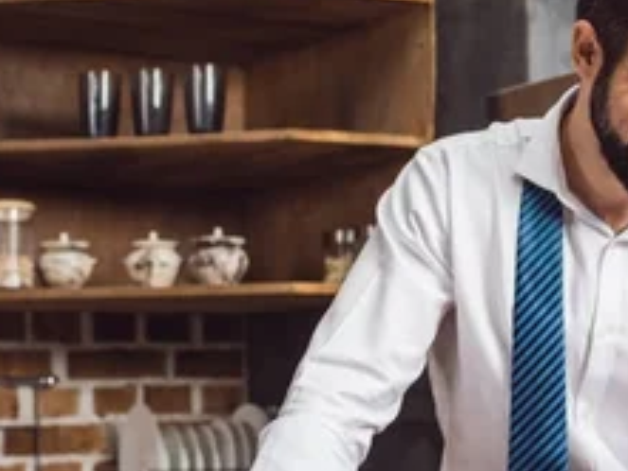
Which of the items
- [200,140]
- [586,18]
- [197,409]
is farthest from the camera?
[197,409]

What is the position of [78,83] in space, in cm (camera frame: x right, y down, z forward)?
(-48, -31, 359)

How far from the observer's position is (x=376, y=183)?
11.1 feet

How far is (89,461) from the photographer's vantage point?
3.72m

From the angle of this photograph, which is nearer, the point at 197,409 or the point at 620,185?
the point at 620,185

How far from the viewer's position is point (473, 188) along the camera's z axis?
2085mm

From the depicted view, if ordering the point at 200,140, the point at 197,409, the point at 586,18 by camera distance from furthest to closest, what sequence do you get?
1. the point at 197,409
2. the point at 200,140
3. the point at 586,18

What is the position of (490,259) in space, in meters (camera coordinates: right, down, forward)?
(0.21, 0.03, 2.07)

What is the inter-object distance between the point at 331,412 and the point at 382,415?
0.08m

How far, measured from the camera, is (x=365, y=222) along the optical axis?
135 inches

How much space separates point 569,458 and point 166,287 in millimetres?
1438

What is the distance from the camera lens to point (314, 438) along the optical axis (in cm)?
188

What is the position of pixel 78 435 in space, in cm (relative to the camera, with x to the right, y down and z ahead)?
(-50, 43, 371)

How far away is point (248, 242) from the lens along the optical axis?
383 centimetres

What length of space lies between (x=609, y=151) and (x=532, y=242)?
0.16 metres

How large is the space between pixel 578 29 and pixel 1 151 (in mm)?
1563

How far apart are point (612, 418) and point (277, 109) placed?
1.84 metres

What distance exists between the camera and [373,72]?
346cm

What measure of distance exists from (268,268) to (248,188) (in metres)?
0.18

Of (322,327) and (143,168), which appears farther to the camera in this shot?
(143,168)

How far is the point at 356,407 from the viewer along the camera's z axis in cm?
196

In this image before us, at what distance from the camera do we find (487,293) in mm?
2070
